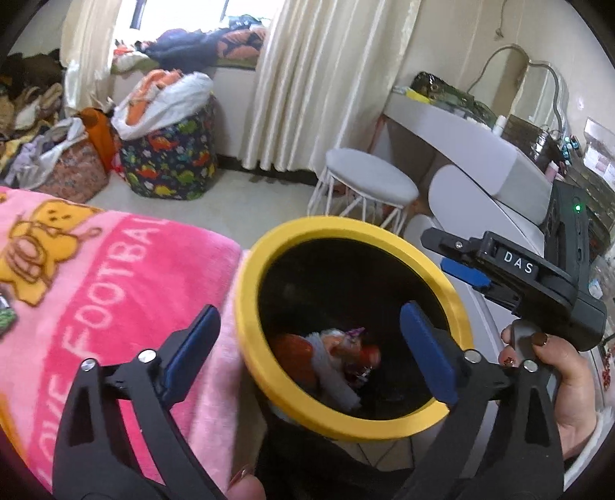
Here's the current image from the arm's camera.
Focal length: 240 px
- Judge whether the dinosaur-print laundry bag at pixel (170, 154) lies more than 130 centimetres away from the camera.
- No
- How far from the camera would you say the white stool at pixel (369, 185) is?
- 67.8 centimetres
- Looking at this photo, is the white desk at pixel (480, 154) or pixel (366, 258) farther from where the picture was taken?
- The white desk at pixel (480, 154)
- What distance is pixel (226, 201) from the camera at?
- 116.1 centimetres
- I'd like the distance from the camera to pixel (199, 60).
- 87.4 centimetres
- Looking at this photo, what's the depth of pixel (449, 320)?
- 25.0 centimetres
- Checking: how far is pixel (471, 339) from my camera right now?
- 21.1 centimetres
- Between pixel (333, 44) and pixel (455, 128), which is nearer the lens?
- Pixel (455, 128)
